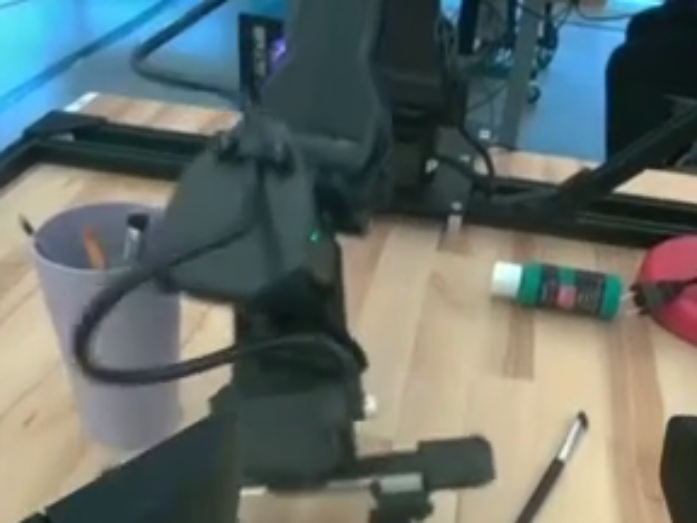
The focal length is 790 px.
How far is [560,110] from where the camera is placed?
3.031 m

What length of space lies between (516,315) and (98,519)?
55.9 centimetres

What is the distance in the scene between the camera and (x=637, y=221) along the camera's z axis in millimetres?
712

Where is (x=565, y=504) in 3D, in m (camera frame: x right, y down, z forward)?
(0.127, 0.142, 0.444)

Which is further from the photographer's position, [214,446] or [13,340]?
[13,340]

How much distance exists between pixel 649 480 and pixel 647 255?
0.805ft

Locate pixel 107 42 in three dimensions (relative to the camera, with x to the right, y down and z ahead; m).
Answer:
(-1.087, -0.991, 3.686)

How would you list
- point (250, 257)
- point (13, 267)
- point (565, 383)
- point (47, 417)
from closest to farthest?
point (250, 257), point (47, 417), point (565, 383), point (13, 267)

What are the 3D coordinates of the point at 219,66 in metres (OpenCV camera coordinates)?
(-0.547, -0.830, 3.448)

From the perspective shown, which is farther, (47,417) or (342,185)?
(47,417)

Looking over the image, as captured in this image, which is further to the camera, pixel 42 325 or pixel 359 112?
pixel 42 325

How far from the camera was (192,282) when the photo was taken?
30.7 cm

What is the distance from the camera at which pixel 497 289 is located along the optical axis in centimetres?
62.1

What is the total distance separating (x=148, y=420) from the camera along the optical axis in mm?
465

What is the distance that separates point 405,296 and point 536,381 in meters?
0.133

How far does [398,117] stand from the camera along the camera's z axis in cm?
70.8

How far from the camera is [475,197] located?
0.731m

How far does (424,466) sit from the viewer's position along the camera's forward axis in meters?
0.344

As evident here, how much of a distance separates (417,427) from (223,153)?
0.248 metres

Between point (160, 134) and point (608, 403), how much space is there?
1.729 feet

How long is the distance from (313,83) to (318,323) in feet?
0.400

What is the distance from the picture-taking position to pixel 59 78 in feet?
10.695

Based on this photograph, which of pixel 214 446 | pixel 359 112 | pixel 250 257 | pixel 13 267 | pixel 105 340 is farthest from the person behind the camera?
pixel 13 267
